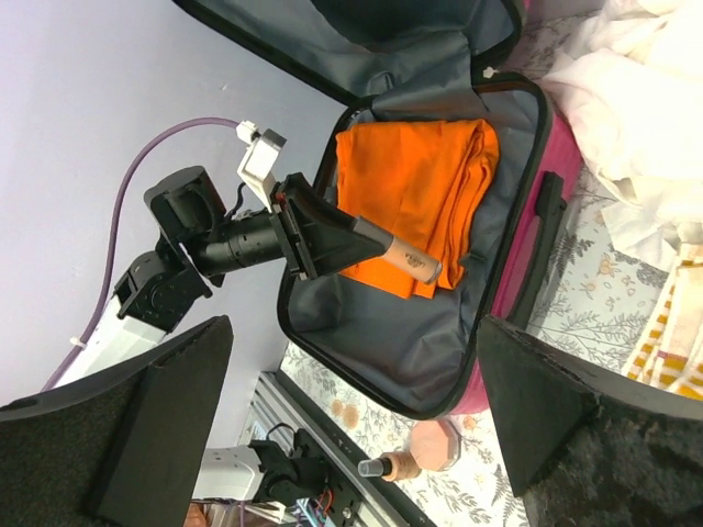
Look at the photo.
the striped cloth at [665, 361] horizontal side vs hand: right
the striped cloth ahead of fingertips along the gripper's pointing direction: 10 cm
